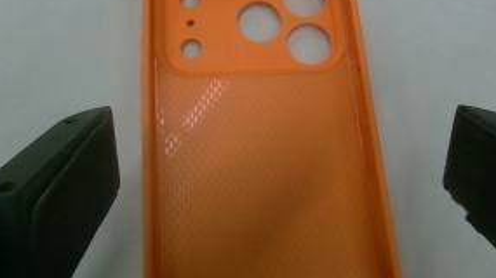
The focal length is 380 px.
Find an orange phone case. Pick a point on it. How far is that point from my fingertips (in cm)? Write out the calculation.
Where the fingertips would meet: at (274, 124), depth ≈ 11.4 cm
Orange phone case: at (268, 152), depth ≈ 12.8 cm
Ahead = object depth - fingertip depth = 12.8 - 11.4 = 1.4 cm
Right of the fingertips ≈ -0.1 cm
Down from the fingertips ≈ 1.0 cm
Straight-line distance = sqrt(ahead^2 + right^2 + down^2) = sqrt(1.4^2 + (-0.1)^2 + 1.0^2) = 1.7 cm
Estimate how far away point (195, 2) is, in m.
0.14
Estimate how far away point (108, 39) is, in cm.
13.7
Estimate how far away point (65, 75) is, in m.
0.13
